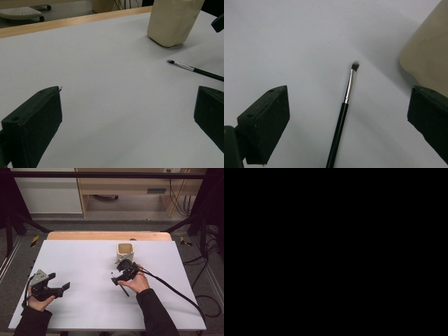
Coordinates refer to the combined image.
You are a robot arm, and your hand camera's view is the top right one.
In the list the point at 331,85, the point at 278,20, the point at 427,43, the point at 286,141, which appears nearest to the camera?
the point at 427,43

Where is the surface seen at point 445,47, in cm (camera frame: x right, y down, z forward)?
(8.5, -2.8, 11.7)

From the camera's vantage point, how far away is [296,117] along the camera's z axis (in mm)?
164

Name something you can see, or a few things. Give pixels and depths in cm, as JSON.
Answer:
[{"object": "thin black make-up brush", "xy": [341, 122], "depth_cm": 16.2}]

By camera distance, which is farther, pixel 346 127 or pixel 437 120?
pixel 346 127

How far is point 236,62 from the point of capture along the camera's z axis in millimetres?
183

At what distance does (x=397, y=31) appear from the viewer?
0.201 m

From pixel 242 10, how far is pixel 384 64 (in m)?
0.205

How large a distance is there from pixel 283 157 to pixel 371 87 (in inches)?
4.72

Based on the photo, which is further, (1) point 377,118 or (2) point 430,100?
(1) point 377,118

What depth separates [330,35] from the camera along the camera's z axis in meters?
0.197

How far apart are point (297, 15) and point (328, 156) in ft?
0.595

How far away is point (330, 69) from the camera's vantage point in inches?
7.18

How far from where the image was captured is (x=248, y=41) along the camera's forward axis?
19.2 cm

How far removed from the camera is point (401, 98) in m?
0.173

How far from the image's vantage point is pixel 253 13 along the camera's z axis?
206 mm

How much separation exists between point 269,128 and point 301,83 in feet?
0.345

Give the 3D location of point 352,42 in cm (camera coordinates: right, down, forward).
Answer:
(2.1, -5.2, 19.4)
